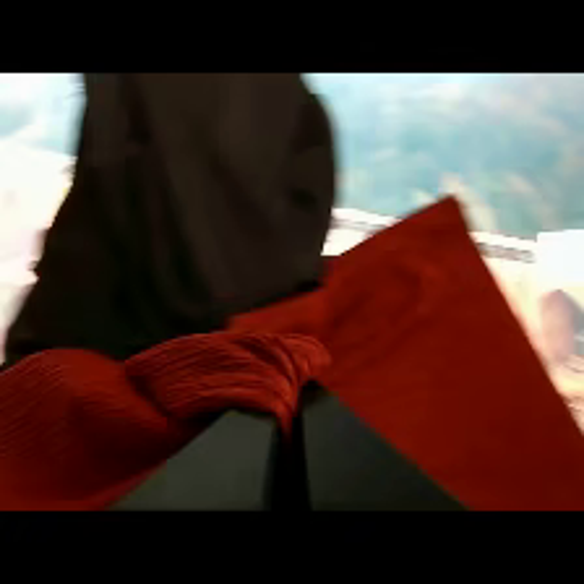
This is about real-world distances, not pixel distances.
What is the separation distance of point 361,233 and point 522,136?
0.268m

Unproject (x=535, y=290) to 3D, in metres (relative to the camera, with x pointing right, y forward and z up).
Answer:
(0.266, 0.631, 0.011)

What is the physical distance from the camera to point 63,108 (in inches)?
21.71

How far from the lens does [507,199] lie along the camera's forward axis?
0.683 metres

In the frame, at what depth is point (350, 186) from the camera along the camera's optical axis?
0.625m

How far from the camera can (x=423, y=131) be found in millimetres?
675

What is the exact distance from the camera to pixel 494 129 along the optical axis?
0.707 m

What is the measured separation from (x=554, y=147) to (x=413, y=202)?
213 mm

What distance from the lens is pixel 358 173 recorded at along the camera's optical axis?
2.077 feet

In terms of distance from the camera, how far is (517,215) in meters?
0.681

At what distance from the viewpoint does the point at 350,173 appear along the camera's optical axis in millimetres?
630

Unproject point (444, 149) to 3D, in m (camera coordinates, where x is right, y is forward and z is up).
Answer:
(0.187, 0.676, 0.165)

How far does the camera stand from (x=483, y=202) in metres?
0.672

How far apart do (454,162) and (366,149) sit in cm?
10.5

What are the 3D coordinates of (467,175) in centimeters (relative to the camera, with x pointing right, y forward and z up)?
(21.2, 67.6, 13.6)

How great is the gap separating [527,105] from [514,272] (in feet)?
0.761
